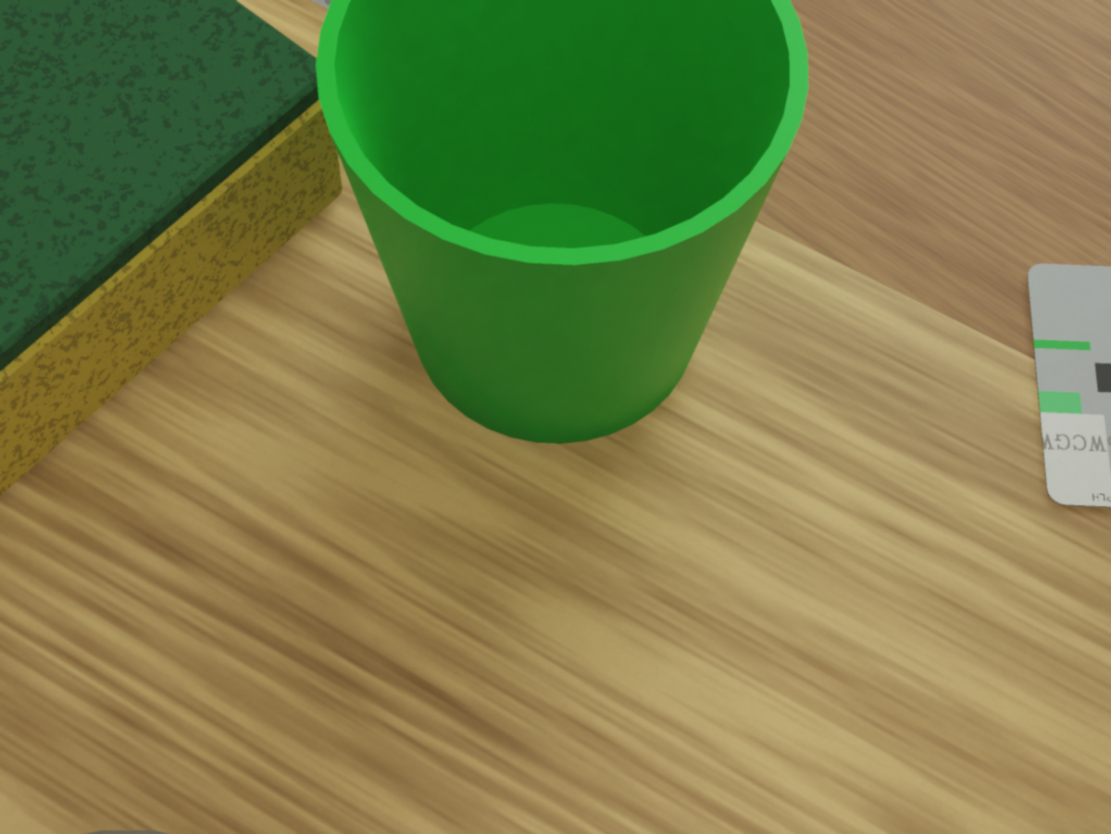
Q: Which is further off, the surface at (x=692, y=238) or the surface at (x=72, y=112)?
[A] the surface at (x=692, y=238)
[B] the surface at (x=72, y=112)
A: [B]
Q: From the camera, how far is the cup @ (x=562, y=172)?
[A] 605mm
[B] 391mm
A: [B]
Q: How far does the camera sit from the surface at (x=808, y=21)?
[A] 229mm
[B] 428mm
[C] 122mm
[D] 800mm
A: [B]
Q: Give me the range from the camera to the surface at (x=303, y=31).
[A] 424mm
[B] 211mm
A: [A]
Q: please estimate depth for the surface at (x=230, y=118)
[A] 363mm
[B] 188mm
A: [A]
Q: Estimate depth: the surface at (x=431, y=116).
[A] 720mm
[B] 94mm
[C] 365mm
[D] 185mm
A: [C]
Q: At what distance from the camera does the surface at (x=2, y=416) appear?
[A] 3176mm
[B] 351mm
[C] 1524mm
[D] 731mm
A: [B]
